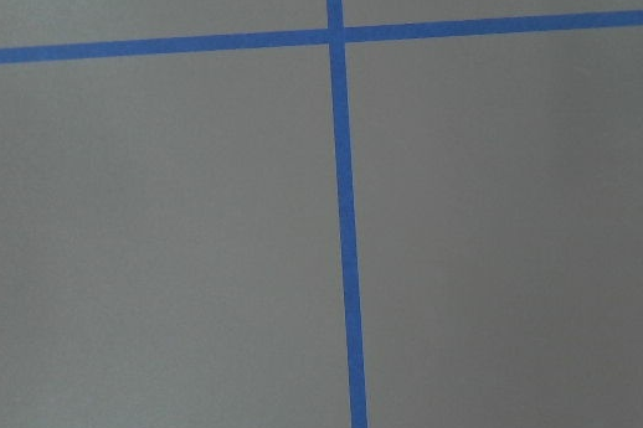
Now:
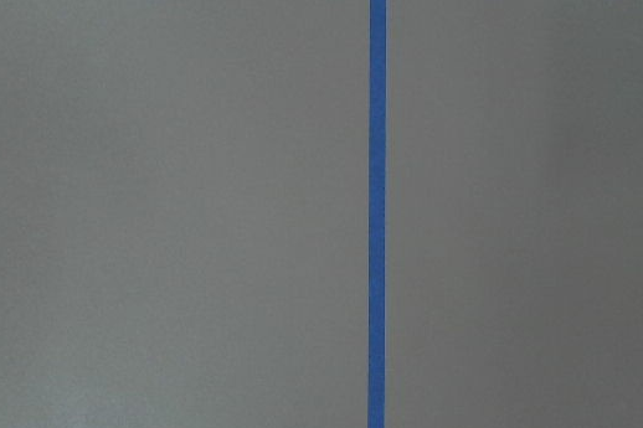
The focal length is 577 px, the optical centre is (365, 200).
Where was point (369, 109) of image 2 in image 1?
[334, 153]
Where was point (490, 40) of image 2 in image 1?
[446, 80]
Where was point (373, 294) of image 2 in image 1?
[349, 330]
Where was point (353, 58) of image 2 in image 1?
[316, 106]
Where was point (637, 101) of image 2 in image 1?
[590, 129]
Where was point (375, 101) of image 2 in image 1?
[340, 144]
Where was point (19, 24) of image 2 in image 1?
[2, 94]
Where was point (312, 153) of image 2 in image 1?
[283, 197]
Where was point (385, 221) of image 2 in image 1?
[356, 258]
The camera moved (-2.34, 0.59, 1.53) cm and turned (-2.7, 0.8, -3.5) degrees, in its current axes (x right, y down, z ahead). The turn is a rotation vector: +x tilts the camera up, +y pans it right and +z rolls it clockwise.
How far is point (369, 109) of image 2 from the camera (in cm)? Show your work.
In image 1: (334, 153)
Lens distortion: small
Corrected for the turn = (334, 153) rotated by (2.7, -0.8, 3.5) degrees = (330, 123)
Shift in x = 330 - 369 = -39 px
Pixels from centre = 330 - 365 = -35 px
Depth = (focal length · move right - pixels from centre · move ahead) / shift = (577 · (-2.34) - (-35) · 1.53) / (-39) = (-1350.18 - (-53.55)) / (-39) = -1296.63 / (-39) = 33.2 cm
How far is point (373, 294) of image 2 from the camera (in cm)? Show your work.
In image 1: (349, 330)
Lens distortion: small
Corrected for the turn = (349, 330) rotated by (2.7, -0.8, 3.5) degrees = (334, 300)
Shift in x = 334 - 373 = -39 px
Pixels from centre = 334 - 365 = -31 px
Depth = (focal length · move right - pixels from centre · move ahead) / shift = (577 · (-2.34) - (-31) · 1.53) / (-39) = (-1350.18 - (-47.43)) / (-39) = -1302.75 / (-39) = 33.4 cm
